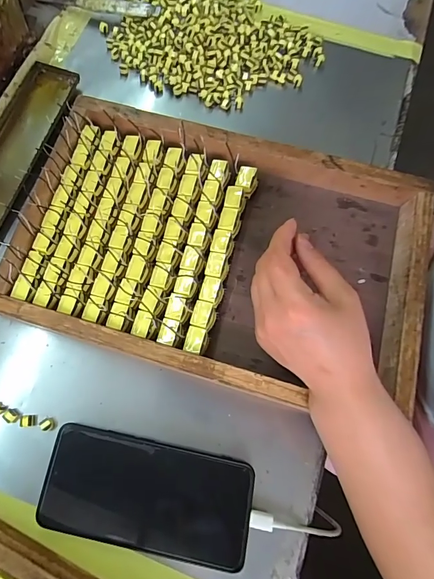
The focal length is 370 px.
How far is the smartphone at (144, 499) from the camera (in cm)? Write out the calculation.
Edge pixels: (46, 472), (250, 520)
Actual span parallel to the image plane ≈ 16.5 cm
Span in pixels = √((250 - 46)² + (520 - 472)²) = 210 px
Distance from the camera = focal length × actual span / span in pixels = 370 × 16.5 / 210 = 29.1 cm
